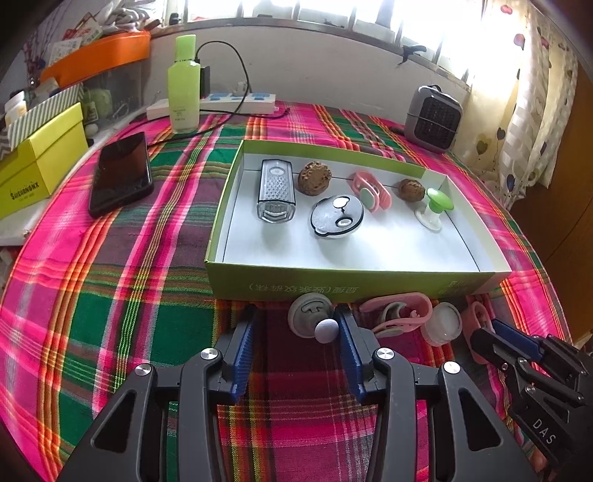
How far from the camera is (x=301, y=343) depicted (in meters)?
0.120

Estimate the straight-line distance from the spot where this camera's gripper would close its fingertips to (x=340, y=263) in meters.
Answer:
0.049

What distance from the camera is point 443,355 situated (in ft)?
0.399

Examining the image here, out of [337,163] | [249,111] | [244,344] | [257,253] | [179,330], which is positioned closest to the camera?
[244,344]

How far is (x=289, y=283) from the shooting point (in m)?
0.115

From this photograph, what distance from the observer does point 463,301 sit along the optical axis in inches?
5.95

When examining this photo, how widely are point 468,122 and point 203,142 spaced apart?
30.27 inches

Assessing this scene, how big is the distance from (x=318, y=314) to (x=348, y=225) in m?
0.071

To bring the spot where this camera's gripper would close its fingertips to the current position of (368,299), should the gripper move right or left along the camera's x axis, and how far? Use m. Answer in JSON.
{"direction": "right", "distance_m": 0.045}

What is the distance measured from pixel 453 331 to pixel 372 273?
0.244ft

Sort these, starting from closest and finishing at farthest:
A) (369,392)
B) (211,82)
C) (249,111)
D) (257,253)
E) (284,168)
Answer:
(369,392)
(257,253)
(284,168)
(249,111)
(211,82)

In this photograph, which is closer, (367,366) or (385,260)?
(367,366)

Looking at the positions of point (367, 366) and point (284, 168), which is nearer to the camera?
point (367, 366)

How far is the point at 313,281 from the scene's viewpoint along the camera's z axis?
0.376 ft

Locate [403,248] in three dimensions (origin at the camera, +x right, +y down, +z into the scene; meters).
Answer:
(0.091, -0.003, 0.179)

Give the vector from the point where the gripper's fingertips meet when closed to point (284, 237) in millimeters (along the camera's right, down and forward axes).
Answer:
(-8, -46, 35)

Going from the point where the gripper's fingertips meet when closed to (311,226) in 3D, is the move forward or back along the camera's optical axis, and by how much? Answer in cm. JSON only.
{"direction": "forward", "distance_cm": 4.0}

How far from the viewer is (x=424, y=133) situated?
35.8 centimetres

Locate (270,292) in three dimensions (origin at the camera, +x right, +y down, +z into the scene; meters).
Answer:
(-0.014, 0.022, 0.122)

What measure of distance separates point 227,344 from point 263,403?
4.2 centimetres

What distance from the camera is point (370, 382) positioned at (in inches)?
2.67

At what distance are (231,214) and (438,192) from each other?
0.642 feet

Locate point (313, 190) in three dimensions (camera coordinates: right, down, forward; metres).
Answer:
(0.015, -0.053, 0.194)

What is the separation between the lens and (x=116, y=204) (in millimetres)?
161

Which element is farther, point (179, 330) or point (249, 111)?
point (249, 111)

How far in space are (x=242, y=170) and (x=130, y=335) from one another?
0.570 feet

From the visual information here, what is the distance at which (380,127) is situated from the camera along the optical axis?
414 mm
